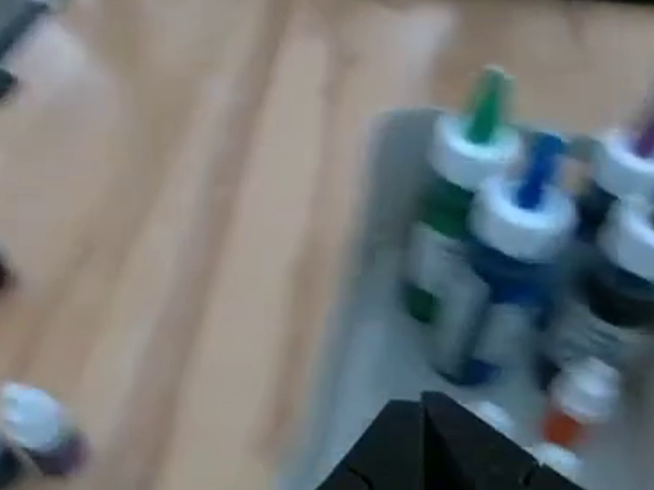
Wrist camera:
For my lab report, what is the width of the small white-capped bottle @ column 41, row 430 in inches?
0.7
